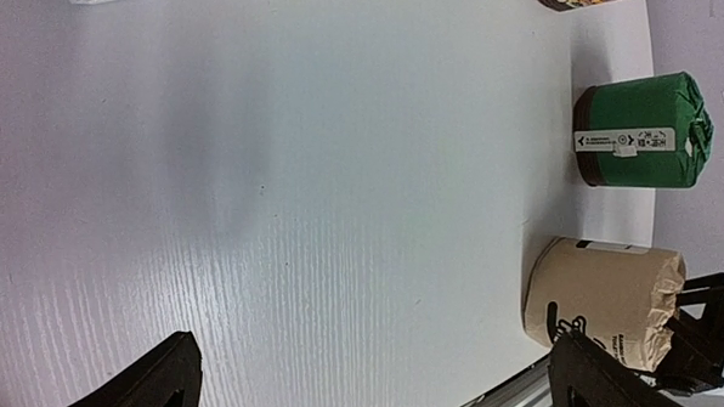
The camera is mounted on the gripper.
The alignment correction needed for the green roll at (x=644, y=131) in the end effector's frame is 234 mm to the right and 33 mm down.
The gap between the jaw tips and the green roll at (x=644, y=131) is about 328 mm.
